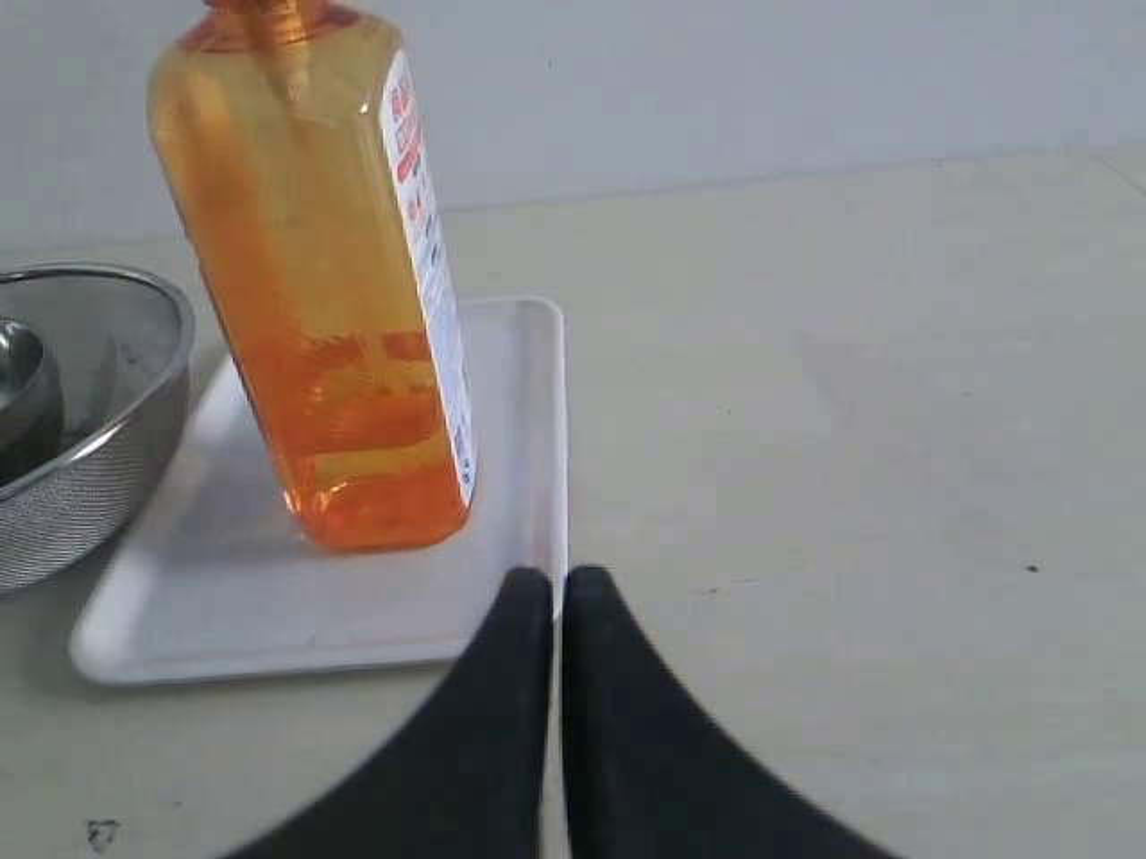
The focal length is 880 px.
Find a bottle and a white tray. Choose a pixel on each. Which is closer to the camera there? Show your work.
Bottle: at (283, 124), depth ≈ 27.6 cm
White tray: at (212, 589), depth ≈ 36.8 cm
Depths: 27.6 < 36.8
Answer: bottle
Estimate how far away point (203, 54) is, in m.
0.282
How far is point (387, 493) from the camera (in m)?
0.359
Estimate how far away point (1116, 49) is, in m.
0.591
